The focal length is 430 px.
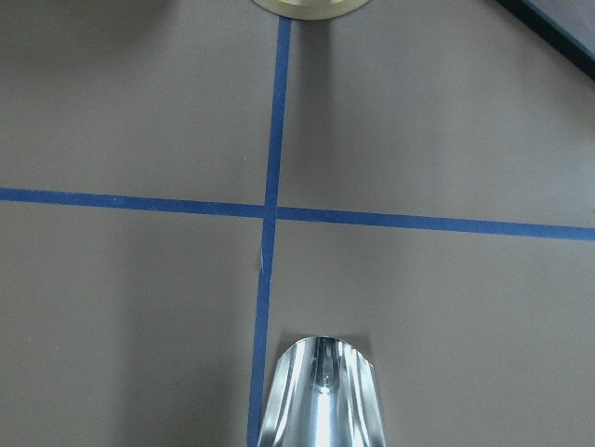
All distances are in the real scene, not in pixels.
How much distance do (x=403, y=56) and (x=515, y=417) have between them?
30.6cm

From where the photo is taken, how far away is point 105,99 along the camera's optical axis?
0.348 m

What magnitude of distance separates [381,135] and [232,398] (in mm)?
242

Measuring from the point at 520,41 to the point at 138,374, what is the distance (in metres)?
0.412

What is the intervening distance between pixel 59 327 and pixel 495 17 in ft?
1.428

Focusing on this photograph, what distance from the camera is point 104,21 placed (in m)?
0.350

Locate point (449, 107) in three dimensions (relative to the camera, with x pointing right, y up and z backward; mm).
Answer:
(124, 94, -351)

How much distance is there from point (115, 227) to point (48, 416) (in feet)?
0.518

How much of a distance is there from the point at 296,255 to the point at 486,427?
0.673 feet

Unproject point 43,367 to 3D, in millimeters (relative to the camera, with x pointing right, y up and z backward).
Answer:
(-202, -115, -339)

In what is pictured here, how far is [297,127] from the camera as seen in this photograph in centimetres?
34.9

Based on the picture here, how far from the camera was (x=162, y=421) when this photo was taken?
1.111 feet

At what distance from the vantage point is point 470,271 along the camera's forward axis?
34.7 centimetres

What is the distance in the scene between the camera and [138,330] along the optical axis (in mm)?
341

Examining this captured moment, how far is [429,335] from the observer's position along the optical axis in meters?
0.344

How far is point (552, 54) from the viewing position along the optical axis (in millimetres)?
355

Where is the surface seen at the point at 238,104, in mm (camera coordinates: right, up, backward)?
(-48, 95, -349)

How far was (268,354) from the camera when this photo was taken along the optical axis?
342 mm
